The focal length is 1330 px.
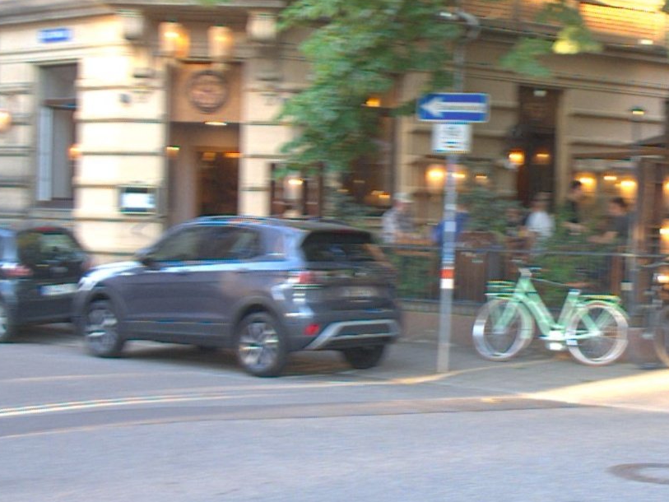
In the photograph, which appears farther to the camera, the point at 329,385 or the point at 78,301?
the point at 78,301

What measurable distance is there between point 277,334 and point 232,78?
7.80m

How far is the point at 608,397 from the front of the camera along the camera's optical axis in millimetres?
12792

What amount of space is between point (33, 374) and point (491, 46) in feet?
37.9

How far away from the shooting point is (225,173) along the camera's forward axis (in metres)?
27.0

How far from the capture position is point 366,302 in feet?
46.0

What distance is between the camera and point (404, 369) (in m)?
14.6

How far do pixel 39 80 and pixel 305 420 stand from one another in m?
13.1

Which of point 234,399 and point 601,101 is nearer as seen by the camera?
point 234,399

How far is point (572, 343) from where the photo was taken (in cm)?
1518

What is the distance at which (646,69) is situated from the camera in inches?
955

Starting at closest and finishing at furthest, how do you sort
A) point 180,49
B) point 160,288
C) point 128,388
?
point 128,388 → point 160,288 → point 180,49

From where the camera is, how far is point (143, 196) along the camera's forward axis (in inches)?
808

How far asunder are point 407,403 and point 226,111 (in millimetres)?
9830

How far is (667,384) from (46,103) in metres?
12.4

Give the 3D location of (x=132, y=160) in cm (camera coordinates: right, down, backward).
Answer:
(-308, -133, -2059)

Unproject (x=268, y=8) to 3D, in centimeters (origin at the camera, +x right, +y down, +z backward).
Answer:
(-96, -337, -1942)

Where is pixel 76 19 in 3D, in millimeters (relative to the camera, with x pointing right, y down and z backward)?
(-4032, -3459, -21130)

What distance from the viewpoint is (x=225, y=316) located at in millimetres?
14103

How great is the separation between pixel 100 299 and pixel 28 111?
7.24 meters

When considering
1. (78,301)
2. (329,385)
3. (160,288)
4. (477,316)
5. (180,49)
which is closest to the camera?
(329,385)

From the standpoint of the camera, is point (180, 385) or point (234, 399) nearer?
point (234, 399)

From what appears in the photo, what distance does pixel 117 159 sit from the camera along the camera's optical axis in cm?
2061
